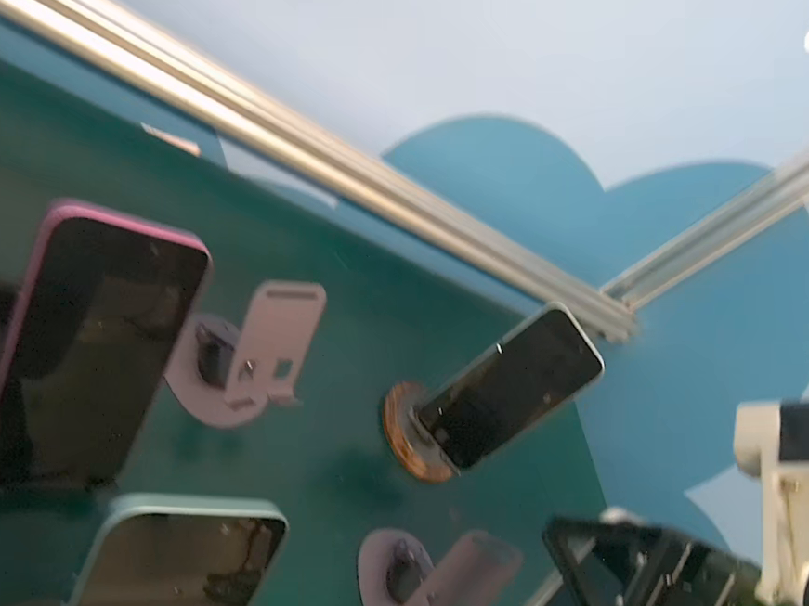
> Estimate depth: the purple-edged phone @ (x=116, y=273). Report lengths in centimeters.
26.4 cm
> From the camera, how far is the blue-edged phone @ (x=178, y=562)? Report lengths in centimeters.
21.8 cm
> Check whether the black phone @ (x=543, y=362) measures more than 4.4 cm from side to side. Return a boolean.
true
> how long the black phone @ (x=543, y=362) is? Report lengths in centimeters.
14.1 cm
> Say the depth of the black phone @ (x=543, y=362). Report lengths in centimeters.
47.6 cm
